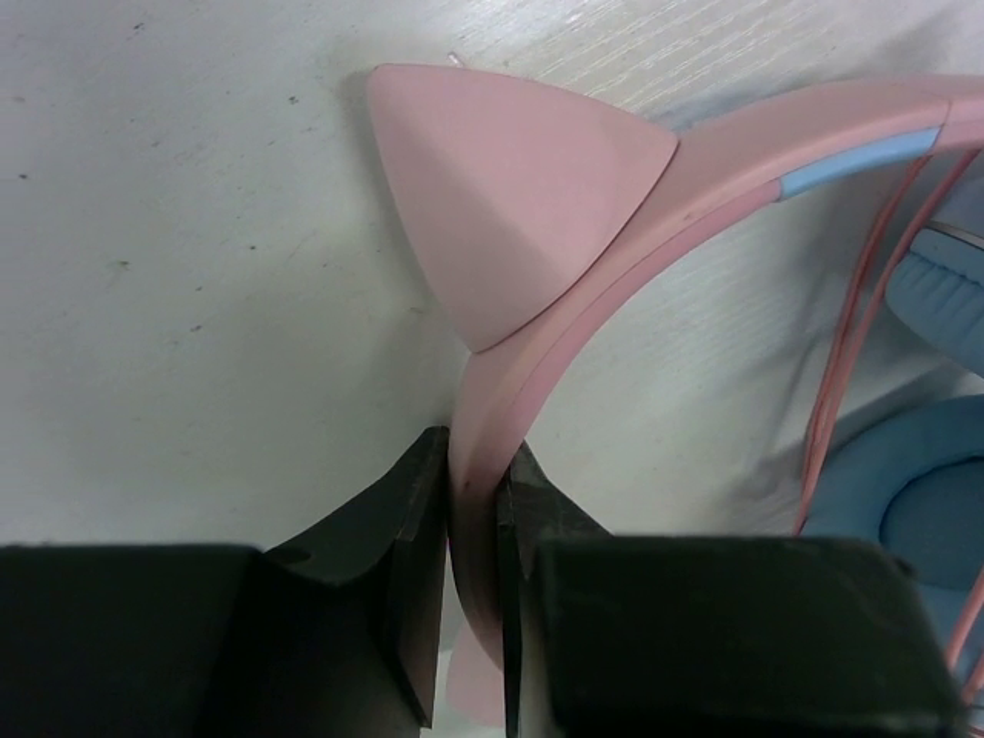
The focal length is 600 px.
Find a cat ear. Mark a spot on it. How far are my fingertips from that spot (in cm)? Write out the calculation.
Where the fingertips would meet: pixel (469, 437), depth ~ 14.9 cm
Cat ear: pixel (508, 192), depth ~ 9.8 cm
Forward = object depth - fingertip depth = 9.8 - 14.9 = -5.1 cm
Right of the fingertips ~ 0.8 cm
Down from the fingertips ~ -4.6 cm
Distance = sqrt(forward**2 + right**2 + down**2) = sqrt((-5.1)**2 + 0.8**2 + (-4.6)**2) = 6.9 cm
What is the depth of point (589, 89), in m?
0.112
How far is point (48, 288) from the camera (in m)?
0.111
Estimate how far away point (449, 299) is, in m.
0.111
